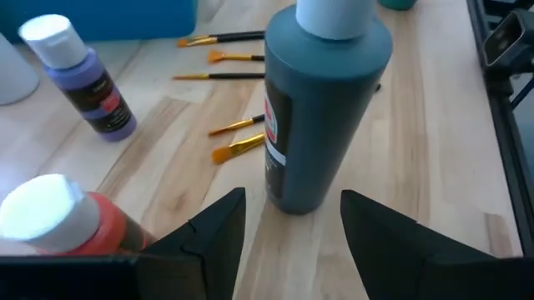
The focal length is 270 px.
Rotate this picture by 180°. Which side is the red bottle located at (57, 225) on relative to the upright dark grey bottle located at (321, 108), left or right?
right

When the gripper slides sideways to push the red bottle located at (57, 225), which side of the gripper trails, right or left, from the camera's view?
right

